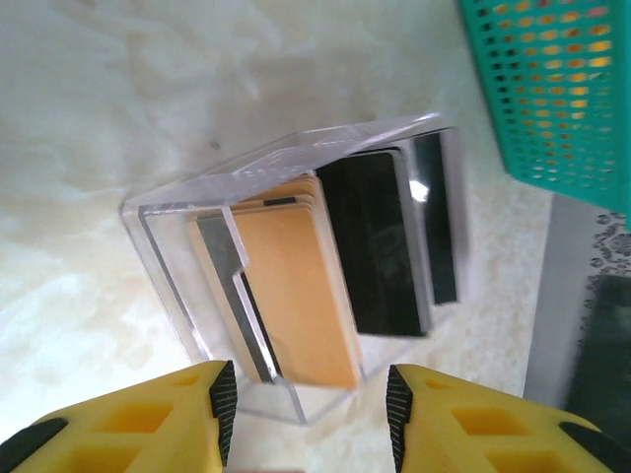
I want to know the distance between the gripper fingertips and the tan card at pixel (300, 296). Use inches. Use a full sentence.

The distance separating the tan card at pixel (300, 296) from the fingertips is 2.3 in.

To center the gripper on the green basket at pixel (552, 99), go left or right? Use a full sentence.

Compared with the jaws, the green basket at pixel (552, 99) is off to the right.

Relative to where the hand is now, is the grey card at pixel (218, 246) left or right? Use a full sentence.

In this image, the grey card at pixel (218, 246) sits on the gripper's left.

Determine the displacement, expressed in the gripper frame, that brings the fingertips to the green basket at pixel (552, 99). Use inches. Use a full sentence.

In the tool frame, the offset from the fingertips to the green basket at pixel (552, 99) is 6.8 in right, 1.6 in up and 8.9 in forward.

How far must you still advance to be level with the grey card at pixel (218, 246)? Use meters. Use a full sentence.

The forward offset of the grey card at pixel (218, 246) from the gripper's fingertips along the gripper's pointing direction is 0.067 m.

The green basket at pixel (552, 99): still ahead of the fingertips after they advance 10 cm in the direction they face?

yep

